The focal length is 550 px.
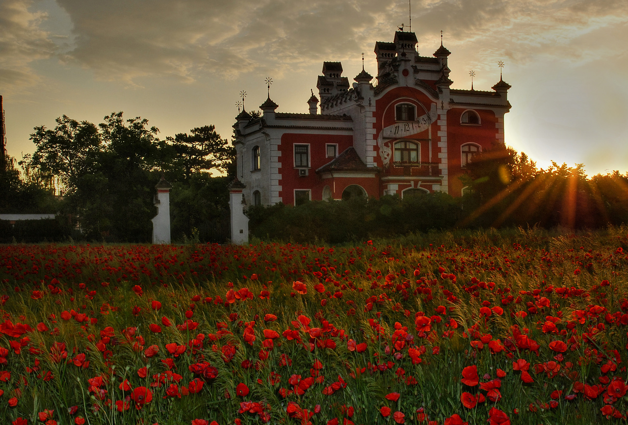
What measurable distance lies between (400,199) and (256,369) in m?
17.3

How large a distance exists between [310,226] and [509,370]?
1524cm

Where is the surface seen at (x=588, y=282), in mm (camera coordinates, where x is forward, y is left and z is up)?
(5510, -2820, -719)

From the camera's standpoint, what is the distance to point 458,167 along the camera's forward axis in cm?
3180

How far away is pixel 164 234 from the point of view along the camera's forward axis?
64.9 feet

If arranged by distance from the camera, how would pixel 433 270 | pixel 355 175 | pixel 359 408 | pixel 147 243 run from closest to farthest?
pixel 359 408
pixel 433 270
pixel 147 243
pixel 355 175

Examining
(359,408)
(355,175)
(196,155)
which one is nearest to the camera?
(359,408)

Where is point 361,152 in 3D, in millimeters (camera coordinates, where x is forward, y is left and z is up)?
(29659, -2609, 3236)

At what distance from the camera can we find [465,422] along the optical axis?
8.78 ft

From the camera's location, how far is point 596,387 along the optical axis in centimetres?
277

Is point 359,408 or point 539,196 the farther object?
point 539,196

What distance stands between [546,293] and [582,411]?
7.67ft

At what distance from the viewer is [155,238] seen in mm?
19708

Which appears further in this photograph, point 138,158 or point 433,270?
point 138,158

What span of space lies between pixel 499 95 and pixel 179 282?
29.5 metres

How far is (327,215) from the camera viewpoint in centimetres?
1897

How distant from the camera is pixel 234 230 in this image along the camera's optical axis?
20.0m

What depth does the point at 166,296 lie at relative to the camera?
18.0 feet

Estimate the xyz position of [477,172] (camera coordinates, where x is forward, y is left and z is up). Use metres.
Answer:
(23.08, -6.95, 1.70)

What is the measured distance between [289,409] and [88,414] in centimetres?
127

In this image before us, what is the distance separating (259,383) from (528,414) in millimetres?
1541

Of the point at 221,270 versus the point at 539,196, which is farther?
the point at 539,196

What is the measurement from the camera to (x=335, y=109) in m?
32.5
